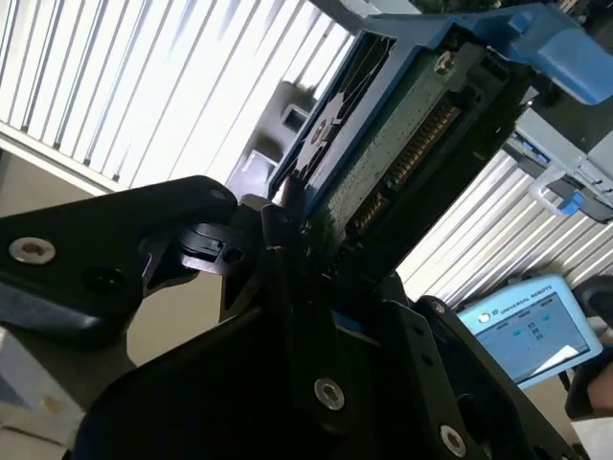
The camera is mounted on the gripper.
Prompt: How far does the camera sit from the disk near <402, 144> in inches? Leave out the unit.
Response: 4.0

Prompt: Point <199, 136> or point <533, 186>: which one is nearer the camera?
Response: point <533, 186>

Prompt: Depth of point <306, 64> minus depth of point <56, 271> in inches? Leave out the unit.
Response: 14.9

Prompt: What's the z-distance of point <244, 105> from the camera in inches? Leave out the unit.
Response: 18.4

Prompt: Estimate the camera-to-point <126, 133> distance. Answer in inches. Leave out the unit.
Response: 19.4

